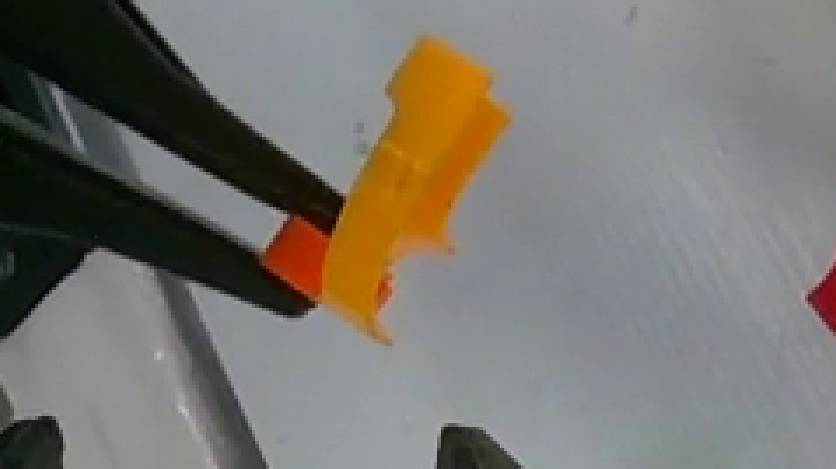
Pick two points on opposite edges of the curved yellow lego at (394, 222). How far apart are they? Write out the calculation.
Actual size ≈ 3.4 cm
Opposite edges: (350, 320), (468, 62)
Apparent size = √((468 − 350)² + (320 − 62)²) = 284 px
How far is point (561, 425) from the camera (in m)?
0.317
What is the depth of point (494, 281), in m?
0.327
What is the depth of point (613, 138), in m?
0.300
